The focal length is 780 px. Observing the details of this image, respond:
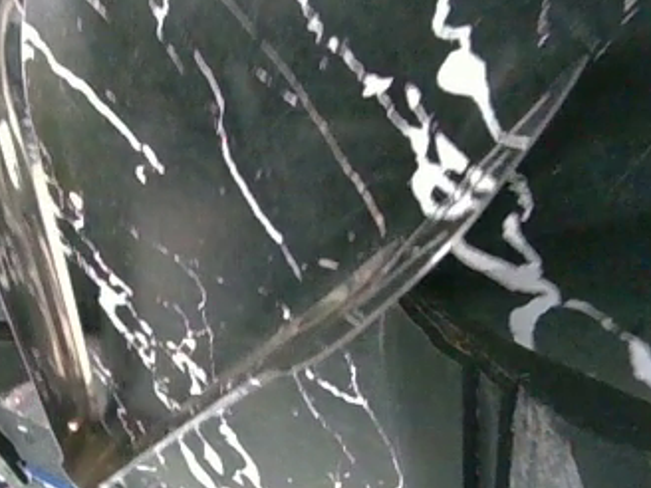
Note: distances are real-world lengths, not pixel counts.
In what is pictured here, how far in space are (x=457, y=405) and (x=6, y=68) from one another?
0.409 ft

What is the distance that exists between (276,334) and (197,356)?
1.65 inches

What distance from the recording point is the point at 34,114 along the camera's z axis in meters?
0.18

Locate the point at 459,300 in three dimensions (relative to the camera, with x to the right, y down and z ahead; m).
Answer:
(0.024, 0.010, 0.148)

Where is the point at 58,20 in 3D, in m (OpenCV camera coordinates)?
(-0.056, -0.047, 0.156)

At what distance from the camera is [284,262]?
0.17 metres

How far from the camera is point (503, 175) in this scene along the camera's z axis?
0.12m

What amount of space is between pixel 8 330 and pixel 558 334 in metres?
0.18

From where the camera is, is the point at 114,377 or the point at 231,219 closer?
the point at 231,219

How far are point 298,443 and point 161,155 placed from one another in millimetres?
98

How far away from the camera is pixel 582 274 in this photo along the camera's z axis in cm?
12.9

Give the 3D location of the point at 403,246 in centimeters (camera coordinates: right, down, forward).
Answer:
(1.4, 0.0, 14.6)

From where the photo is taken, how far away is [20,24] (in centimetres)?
16.4

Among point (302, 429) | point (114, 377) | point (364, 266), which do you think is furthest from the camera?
point (114, 377)

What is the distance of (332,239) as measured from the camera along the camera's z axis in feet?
0.51

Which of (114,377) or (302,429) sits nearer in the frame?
(302,429)

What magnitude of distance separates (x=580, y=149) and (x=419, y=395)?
0.05m

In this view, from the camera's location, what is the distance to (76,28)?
0.15 m

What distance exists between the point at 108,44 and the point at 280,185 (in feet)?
0.15

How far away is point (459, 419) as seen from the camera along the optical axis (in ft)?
0.36

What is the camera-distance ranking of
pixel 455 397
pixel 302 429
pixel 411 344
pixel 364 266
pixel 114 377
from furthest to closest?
pixel 114 377, pixel 302 429, pixel 364 266, pixel 411 344, pixel 455 397

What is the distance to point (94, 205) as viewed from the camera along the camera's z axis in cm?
19.9

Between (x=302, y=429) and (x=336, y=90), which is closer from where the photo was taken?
(x=336, y=90)
